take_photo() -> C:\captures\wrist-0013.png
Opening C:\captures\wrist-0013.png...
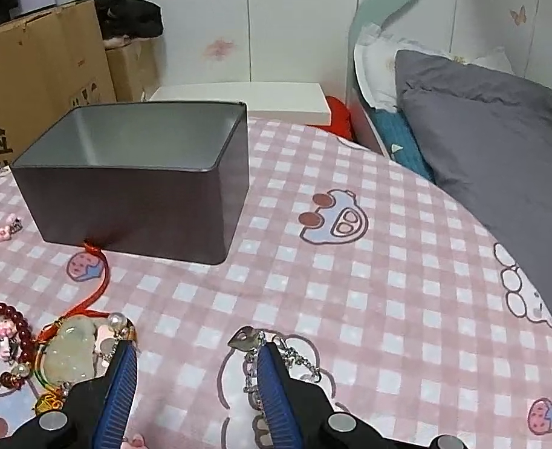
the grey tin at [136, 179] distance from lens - 7.5 inches
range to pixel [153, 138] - 8.7 inches
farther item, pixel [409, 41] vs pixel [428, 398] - Pixel [409, 41]
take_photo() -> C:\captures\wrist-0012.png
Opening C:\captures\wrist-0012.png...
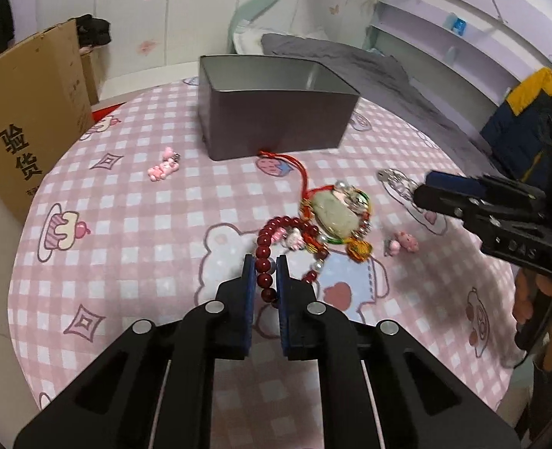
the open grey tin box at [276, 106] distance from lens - 6.8 inches
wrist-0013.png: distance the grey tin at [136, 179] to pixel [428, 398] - 7.6 inches
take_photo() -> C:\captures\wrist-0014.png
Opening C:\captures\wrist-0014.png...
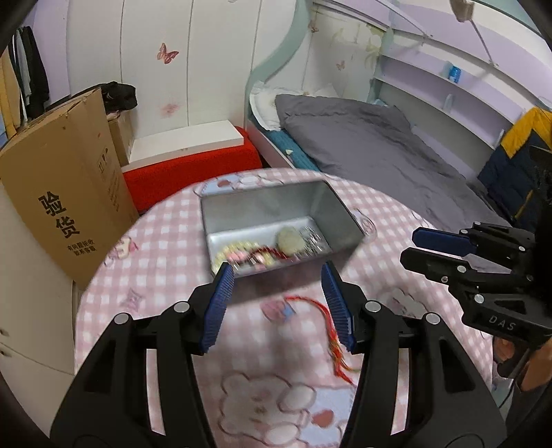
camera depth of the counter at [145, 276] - 7.8 inches
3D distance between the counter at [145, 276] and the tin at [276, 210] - 6.8 inches
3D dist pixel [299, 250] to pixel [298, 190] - 2.7 inches
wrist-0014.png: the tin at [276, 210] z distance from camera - 10.1 inches
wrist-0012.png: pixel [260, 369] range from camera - 4.5 inches
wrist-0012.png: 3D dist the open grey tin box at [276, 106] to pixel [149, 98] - 7.4 inches
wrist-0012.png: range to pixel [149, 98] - 9.4 inches
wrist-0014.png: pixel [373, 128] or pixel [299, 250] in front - Pixel [299, 250]
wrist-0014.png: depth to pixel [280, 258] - 9.2 inches
